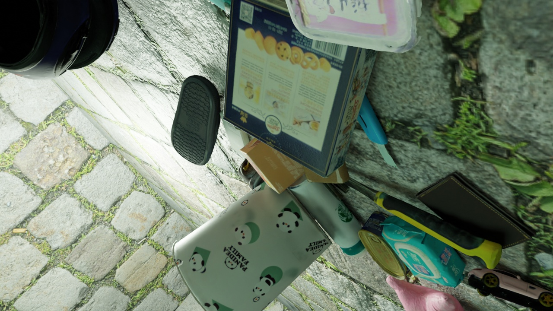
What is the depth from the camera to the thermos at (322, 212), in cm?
78.6
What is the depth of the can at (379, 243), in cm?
74.3
